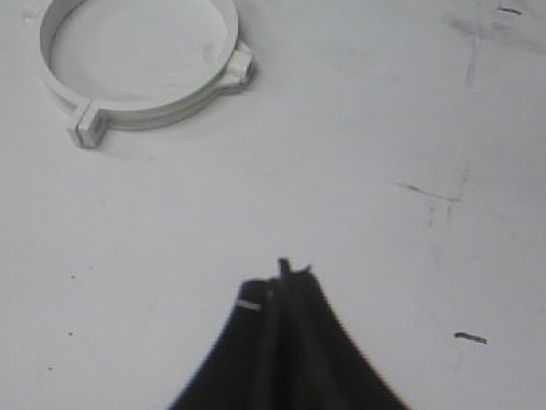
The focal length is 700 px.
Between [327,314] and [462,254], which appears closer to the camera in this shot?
[327,314]

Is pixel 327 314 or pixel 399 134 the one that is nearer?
pixel 327 314

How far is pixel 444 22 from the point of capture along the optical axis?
442 mm

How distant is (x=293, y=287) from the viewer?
0.361ft

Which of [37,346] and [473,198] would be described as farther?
[473,198]

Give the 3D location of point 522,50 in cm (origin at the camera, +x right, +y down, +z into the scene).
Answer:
(15.4, -9.5, 43.2)

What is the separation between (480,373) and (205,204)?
0.533ft

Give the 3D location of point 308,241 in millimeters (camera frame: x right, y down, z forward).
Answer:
(19, 19, 378)

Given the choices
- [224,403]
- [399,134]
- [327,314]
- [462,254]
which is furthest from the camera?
[399,134]

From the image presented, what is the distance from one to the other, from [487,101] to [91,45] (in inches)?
9.63

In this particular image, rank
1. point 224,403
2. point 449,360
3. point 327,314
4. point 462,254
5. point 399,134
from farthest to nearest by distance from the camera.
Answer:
point 399,134
point 462,254
point 449,360
point 327,314
point 224,403

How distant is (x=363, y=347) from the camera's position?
354 millimetres

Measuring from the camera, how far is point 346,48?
0.43m

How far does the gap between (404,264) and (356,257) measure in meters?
0.03

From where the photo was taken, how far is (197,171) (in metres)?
0.40

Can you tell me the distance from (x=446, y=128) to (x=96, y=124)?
20.1 cm

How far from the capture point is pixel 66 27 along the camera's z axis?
439 millimetres

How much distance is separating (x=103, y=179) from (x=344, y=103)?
146mm

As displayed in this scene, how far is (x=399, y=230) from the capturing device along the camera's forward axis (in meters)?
0.38

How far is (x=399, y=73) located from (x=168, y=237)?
0.17m

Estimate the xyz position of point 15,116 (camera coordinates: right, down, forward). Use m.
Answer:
(-0.151, -0.052, 0.410)

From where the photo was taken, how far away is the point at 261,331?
95 millimetres

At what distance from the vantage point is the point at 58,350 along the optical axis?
1.155ft
